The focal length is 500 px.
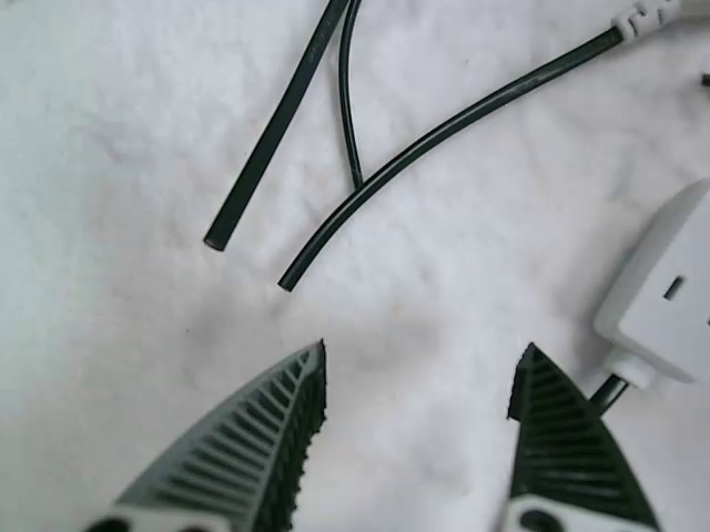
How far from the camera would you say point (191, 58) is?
178mm

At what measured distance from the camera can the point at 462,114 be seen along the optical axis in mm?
154

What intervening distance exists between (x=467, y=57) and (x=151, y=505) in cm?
14.7

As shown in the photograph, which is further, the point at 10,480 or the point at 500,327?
the point at 10,480

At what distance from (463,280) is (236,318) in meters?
0.075

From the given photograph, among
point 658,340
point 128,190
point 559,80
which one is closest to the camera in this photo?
point 658,340

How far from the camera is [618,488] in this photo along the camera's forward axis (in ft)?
0.267

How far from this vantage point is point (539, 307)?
15.0cm

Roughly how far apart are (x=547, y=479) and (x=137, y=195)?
15.7 centimetres

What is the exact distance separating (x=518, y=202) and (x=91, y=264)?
14.8 cm

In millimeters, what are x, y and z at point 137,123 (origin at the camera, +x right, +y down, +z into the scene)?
(-79, -51, 181)

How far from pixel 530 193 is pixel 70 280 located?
0.161m

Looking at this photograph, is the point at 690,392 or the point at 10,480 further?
the point at 10,480

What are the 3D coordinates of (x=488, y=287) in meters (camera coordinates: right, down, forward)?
(0.040, 0.007, 0.153)

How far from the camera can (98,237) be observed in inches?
7.10

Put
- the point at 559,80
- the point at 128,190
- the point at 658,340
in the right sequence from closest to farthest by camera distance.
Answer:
the point at 658,340 → the point at 559,80 → the point at 128,190

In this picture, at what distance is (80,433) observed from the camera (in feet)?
0.578

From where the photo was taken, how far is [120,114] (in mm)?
182

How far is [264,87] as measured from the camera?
0.172m

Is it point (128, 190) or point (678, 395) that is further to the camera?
point (128, 190)

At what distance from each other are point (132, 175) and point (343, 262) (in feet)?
0.274

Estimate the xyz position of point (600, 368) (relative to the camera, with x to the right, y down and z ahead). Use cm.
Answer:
(7.1, 3.0, 14.5)

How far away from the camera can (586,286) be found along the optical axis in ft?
0.484
